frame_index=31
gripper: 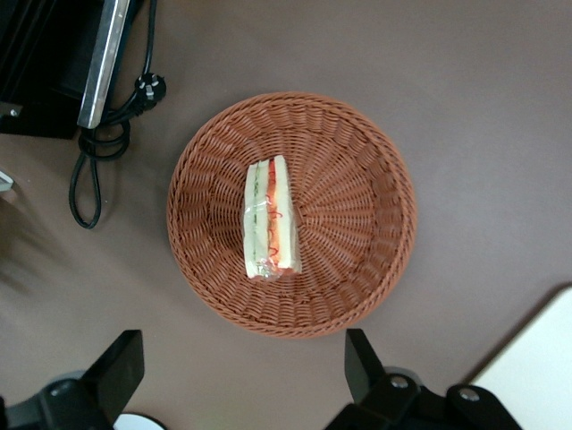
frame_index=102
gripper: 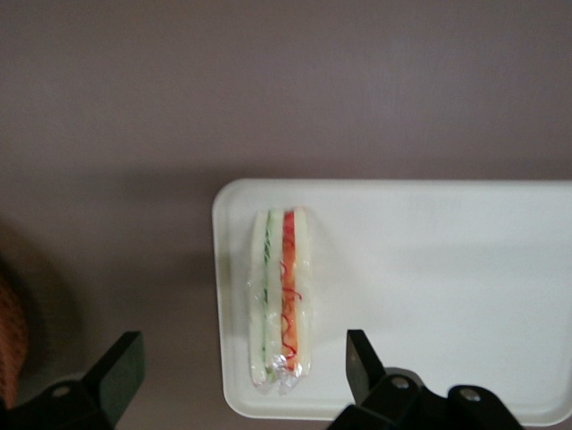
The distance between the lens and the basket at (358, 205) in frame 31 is 43.6 centimeters.
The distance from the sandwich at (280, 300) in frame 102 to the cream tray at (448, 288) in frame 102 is 17.2 centimeters.
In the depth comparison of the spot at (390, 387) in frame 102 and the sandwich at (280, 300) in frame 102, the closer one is the spot at (390, 387) in frame 102.
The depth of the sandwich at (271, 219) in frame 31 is 37.1 centimeters.
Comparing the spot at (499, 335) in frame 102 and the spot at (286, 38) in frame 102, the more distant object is the spot at (499, 335) in frame 102.
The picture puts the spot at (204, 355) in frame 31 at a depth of 50.6 centimeters.
